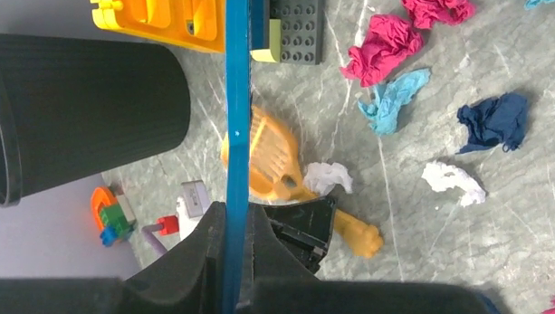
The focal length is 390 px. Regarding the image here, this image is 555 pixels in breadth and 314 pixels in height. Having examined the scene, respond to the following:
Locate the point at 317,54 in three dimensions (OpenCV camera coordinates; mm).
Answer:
(42, -110, 429)

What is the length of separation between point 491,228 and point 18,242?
87.5 cm

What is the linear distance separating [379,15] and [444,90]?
0.088m

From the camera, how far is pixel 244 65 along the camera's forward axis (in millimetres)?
136

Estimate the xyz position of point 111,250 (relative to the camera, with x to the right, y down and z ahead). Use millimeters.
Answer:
(-397, 223, 913)

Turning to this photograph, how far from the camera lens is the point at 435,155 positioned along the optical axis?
37.5 cm

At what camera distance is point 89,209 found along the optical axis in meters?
0.923

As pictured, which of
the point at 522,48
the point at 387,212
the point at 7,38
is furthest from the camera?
the point at 7,38

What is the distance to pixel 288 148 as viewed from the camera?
480mm

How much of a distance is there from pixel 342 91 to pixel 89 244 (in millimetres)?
739

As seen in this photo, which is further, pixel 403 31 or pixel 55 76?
pixel 55 76

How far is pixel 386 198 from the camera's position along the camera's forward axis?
42.0cm

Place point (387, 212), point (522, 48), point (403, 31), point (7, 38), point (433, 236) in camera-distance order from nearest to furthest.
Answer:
point (522, 48) → point (403, 31) → point (433, 236) → point (387, 212) → point (7, 38)

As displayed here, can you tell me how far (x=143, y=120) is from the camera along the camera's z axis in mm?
560

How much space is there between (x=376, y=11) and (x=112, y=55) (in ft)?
1.188

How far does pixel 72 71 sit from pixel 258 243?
0.480 m

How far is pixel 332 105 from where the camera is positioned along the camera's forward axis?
441mm

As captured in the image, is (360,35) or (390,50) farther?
(360,35)

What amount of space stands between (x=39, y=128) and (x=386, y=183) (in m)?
0.396

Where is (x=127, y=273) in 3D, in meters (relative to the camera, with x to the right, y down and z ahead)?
(-0.359, 0.278, 0.911)

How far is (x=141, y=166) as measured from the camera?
0.779 m

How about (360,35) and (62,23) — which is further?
(62,23)

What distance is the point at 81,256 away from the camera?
866mm
